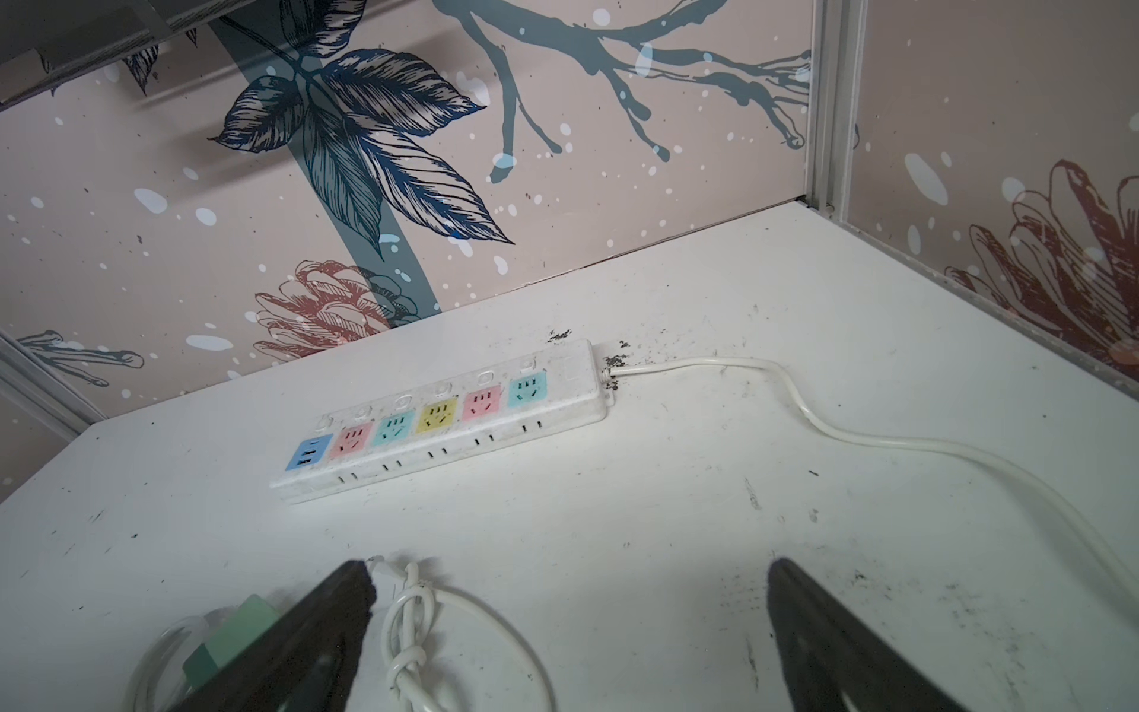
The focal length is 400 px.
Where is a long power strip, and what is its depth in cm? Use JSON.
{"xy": [516, 401], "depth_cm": 33.6}
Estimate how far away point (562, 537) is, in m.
0.265
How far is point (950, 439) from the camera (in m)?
0.241
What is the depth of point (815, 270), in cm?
40.2
